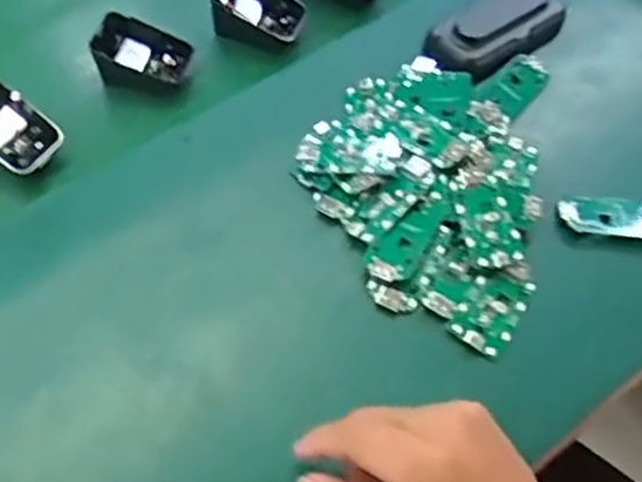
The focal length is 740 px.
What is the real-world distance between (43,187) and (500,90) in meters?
0.324

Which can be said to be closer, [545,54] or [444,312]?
[444,312]

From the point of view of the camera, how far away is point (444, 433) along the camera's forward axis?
1.146 ft

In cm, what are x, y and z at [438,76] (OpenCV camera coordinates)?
(8.0, -11.4, 51.7)

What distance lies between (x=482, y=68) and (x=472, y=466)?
298 mm

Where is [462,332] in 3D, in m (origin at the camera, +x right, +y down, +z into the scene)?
(0.078, 0.050, 0.437)

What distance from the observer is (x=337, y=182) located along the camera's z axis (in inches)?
18.60

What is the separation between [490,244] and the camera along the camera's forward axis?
458mm

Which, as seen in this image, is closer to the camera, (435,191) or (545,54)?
(435,191)

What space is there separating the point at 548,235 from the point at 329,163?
14.1 centimetres

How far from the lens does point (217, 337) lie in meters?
0.514

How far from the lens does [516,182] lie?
48.7 cm

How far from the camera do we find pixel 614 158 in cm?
64.7

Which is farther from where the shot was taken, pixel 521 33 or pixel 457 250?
pixel 521 33

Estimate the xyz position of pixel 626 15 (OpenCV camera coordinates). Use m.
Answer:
(0.240, -0.180, 0.607)

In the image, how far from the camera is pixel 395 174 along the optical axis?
0.470 metres

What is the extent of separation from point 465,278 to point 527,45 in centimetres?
19.7

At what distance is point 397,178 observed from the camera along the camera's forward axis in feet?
1.536

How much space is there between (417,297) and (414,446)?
11.8 cm

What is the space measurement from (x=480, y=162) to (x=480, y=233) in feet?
0.161

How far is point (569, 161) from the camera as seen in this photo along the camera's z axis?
633 millimetres
